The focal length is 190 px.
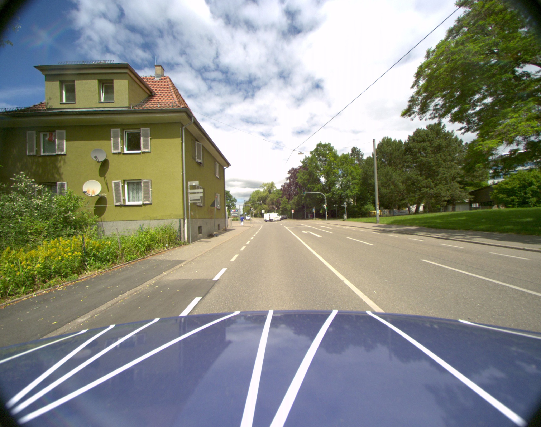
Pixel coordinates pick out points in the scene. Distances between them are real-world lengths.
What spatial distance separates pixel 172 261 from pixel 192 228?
4.22m

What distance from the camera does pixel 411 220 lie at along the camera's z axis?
2192 centimetres

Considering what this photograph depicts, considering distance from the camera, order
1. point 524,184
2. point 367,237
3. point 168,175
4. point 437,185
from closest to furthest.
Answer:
point 168,175 → point 367,237 → point 524,184 → point 437,185

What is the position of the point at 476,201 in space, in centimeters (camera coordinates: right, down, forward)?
(4502, -319, 4174)

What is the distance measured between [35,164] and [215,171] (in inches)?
388

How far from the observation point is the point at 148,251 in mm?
7734

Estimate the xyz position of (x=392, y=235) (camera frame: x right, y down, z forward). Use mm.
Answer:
(8374, 1389, 13106)

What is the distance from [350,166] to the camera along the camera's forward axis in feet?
154

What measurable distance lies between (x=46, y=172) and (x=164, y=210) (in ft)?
21.3

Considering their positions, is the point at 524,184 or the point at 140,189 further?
the point at 524,184

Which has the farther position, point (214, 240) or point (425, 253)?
point (214, 240)

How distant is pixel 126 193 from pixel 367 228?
1914 centimetres

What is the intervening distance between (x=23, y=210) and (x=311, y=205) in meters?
46.4

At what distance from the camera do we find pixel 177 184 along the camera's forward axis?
9.95 metres

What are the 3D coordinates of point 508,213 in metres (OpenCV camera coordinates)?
(21.92, -0.18, 17.58)

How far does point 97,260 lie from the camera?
550 centimetres

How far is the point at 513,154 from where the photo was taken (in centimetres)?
1308

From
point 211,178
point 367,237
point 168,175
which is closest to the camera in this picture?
point 168,175

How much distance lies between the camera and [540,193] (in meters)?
20.8

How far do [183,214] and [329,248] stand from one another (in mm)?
7638

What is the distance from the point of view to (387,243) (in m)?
9.87

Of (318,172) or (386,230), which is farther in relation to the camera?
(318,172)

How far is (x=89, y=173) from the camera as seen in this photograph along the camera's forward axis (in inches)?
391
